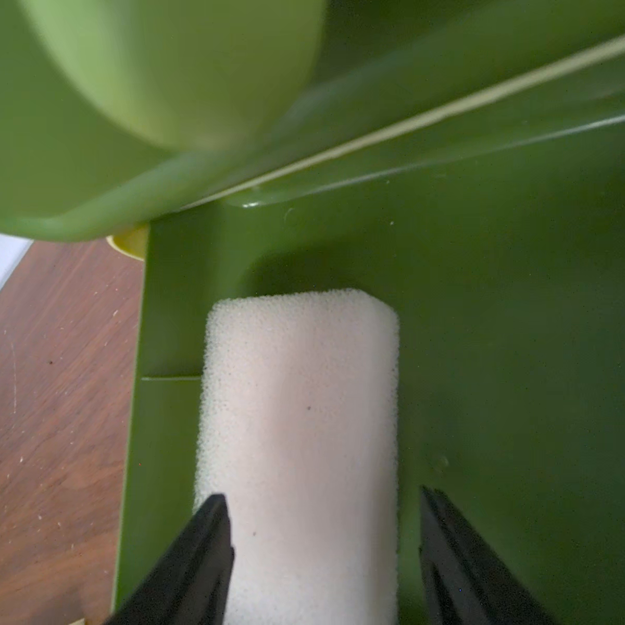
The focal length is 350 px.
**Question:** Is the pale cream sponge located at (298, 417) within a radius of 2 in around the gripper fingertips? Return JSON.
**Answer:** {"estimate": true}

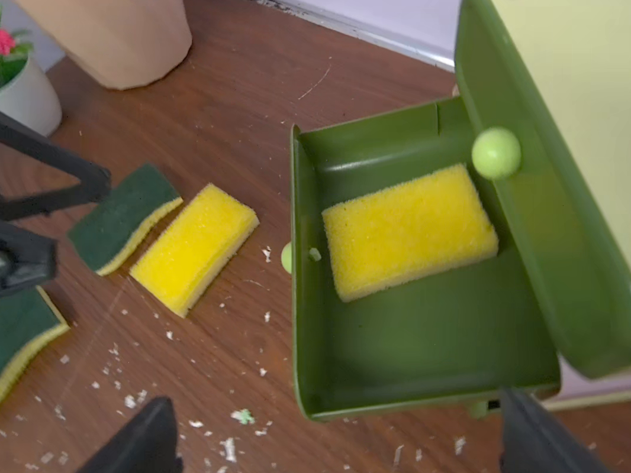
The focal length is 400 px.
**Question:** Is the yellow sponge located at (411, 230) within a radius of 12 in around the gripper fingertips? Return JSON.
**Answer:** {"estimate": true}

